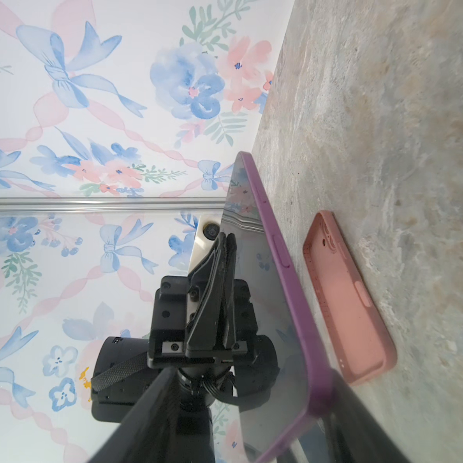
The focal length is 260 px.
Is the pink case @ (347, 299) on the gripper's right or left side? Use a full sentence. Compared with the jaws, the pink case is off to the right.
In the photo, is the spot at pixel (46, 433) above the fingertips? No.
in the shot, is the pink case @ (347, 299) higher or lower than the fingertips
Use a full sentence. In the shot, the pink case @ (347, 299) appears higher than the fingertips.
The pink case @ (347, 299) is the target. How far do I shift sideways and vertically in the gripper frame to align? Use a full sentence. The alignment correction needed for the pink case @ (347, 299) in the gripper's own frame is 3.8 inches right and 3.0 inches down.
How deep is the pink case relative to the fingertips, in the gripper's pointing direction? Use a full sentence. For the fingertips to be even with the pink case, the arm must advance 5.3 inches.
